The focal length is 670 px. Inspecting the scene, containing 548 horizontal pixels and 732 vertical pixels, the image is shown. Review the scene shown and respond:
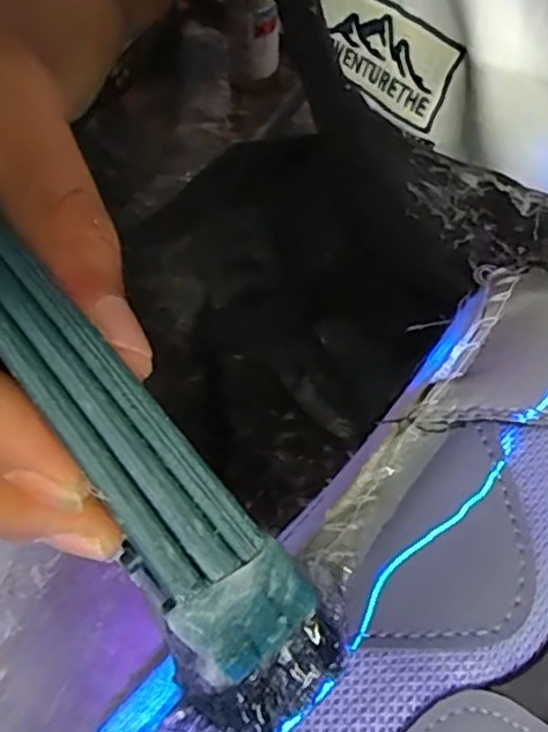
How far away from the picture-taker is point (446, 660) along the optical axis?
5.05 inches

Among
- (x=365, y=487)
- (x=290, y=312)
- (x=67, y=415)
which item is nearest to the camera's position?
(x=67, y=415)

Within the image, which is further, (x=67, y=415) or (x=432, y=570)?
(x=432, y=570)

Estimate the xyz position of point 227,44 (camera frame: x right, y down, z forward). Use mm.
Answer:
(-86, -568, 1206)

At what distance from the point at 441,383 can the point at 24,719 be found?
0.242m

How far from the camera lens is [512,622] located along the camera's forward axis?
131 mm

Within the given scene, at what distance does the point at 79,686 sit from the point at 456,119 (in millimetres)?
278

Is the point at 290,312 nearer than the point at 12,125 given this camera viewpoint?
No

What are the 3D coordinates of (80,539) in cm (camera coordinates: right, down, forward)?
(-3.6, 3.3, 12.3)

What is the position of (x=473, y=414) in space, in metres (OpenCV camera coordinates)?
(0.044, 0.011, 0.153)

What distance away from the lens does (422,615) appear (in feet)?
0.434

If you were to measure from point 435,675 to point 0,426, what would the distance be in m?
0.091

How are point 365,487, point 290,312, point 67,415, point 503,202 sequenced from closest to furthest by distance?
1. point 67,415
2. point 365,487
3. point 503,202
4. point 290,312

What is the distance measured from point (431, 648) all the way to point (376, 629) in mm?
11

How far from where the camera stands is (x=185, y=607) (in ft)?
0.374

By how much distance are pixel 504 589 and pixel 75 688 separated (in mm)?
224

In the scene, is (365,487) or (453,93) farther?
(453,93)

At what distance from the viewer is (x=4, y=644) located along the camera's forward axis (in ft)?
0.949

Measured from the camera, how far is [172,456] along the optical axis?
0.113 meters

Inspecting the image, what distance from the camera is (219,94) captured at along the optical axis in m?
1.213

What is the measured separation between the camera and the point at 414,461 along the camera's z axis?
0.498ft

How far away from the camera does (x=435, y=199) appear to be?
0.686 feet
